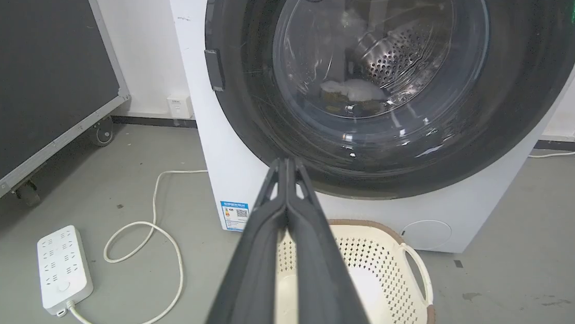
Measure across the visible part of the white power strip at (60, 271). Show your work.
Physical size ≈ 11.1 cm
Endpoints: (40, 277), (87, 265)
Apparent size = √((87 - 40)² + (277 - 265)²) = 49 px
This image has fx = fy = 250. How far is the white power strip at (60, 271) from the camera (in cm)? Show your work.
Depth = focal length × physical size / apparent size = 250 × 11.1 / 49 = 56.6 cm
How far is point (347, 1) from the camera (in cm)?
36.4
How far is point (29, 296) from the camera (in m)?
0.565
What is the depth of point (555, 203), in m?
0.759
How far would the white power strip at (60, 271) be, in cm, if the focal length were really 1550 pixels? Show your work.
Depth = focal length × physical size / apparent size = 1550 × 11.1 / 49 = 351.1 cm
